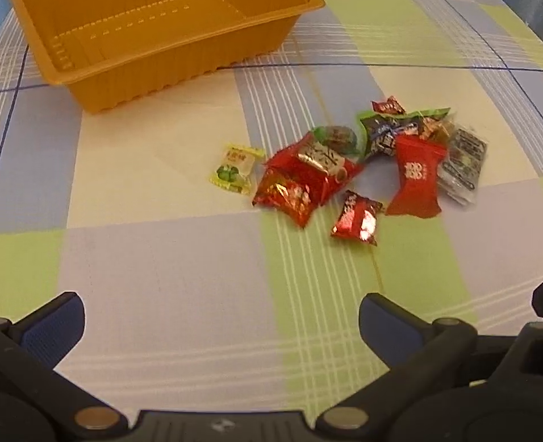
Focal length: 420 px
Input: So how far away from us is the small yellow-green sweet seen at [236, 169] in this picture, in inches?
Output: 12.8 in.
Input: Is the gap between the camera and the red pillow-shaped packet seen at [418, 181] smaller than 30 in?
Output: Yes.
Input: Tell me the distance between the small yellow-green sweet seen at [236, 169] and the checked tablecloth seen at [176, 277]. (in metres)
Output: 0.097 m.
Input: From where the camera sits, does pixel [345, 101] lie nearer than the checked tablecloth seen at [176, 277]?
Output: No.
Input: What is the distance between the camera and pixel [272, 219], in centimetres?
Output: 32.0 cm.
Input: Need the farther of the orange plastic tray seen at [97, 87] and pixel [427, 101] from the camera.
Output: Pixel [427, 101].
